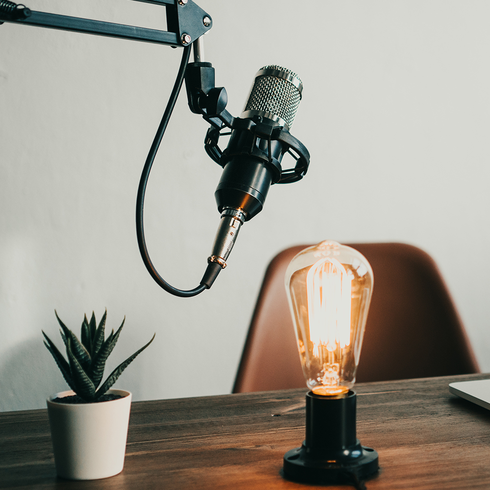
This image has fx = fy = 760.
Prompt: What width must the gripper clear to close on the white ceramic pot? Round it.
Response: about 7 cm

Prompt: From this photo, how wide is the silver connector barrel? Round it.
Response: about 2 cm

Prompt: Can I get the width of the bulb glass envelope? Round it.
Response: about 6 cm

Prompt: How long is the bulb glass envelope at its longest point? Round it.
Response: about 13 cm

